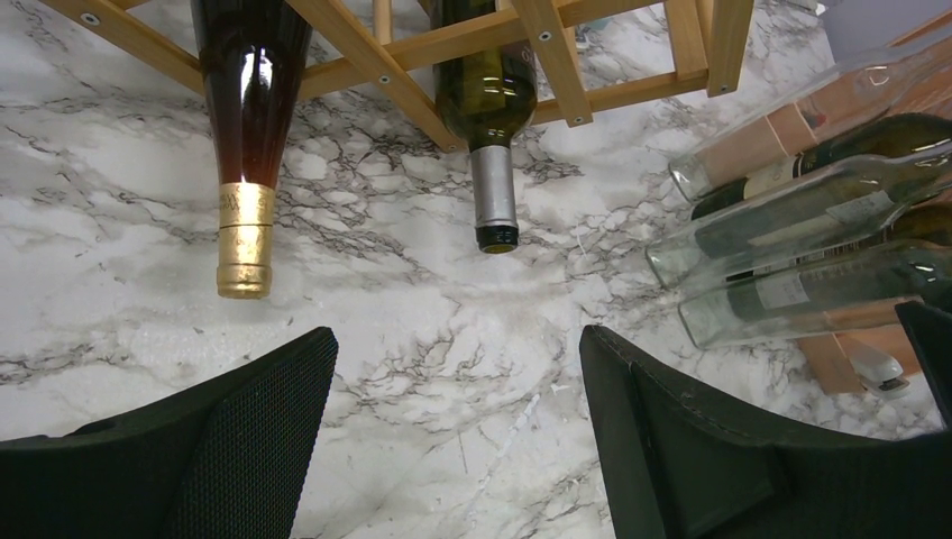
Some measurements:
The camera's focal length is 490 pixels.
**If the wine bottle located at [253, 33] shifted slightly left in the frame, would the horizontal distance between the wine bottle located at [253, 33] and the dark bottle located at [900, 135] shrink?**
no

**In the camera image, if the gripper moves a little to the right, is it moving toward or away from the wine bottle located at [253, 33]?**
away from

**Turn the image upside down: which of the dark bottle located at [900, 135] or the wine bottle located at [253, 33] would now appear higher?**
the dark bottle

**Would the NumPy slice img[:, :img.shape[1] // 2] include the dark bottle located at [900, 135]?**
no

